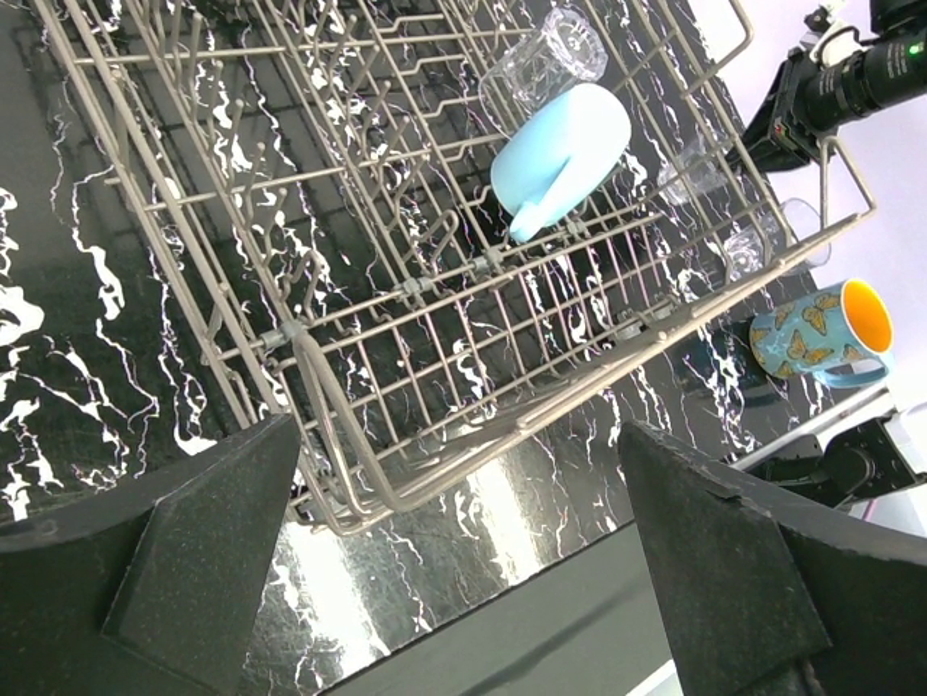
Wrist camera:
Operator: How wide does the light blue mug at (558, 158) measure? Answer in m. Answer in a sentence.
Robot: The light blue mug at (558, 158) has a width of 0.075 metres.
Operator: Actual length of the light blue mug at (558, 158), please. Answer in m. Answer in a sentence.
Robot: In the real world, the longest dimension of the light blue mug at (558, 158) is about 0.122 metres.
Operator: distance between the handle at (858, 380) and the light blue mug at (558, 158)? Answer in m. Answer in a sentence.
Robot: The real-world distance between the handle at (858, 380) and the light blue mug at (558, 158) is approximately 0.481 metres.
